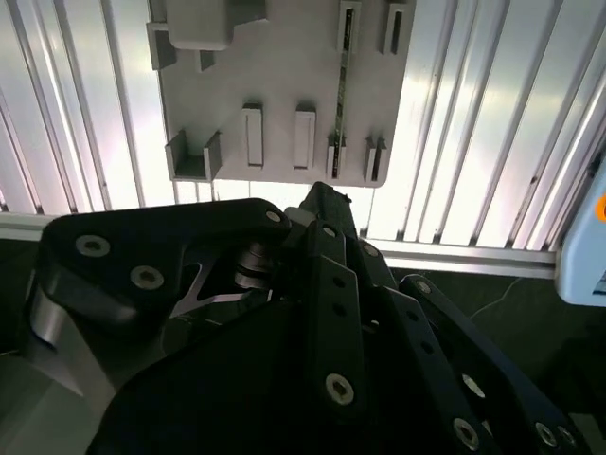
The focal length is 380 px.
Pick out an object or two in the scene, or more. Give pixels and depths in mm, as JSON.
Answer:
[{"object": "grey holder tray", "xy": [274, 66], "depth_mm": 314}]

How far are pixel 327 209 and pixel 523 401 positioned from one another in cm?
8.7

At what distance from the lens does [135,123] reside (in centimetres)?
35.4

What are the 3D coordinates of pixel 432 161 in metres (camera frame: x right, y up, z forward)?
(0.126, 0.061, 0.361)

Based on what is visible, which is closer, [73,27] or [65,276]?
[65,276]

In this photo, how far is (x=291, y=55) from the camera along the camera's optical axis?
309mm

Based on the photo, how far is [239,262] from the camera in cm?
11.3

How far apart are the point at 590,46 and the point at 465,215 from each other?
17.3 cm

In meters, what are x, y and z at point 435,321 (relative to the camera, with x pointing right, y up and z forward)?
(0.040, -0.029, 0.112)

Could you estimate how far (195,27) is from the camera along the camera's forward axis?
0.586ft

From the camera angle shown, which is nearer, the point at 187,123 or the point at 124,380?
the point at 124,380

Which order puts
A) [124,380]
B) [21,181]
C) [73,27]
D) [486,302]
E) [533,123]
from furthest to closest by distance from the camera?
1. [486,302]
2. [21,181]
3. [533,123]
4. [73,27]
5. [124,380]

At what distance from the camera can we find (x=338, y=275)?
0.10 metres

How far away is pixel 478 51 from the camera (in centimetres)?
30.8

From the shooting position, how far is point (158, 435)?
0.175 feet

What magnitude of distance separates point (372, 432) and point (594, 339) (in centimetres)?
200.7

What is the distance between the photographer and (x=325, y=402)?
63mm

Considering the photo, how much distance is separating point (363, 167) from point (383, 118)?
49mm
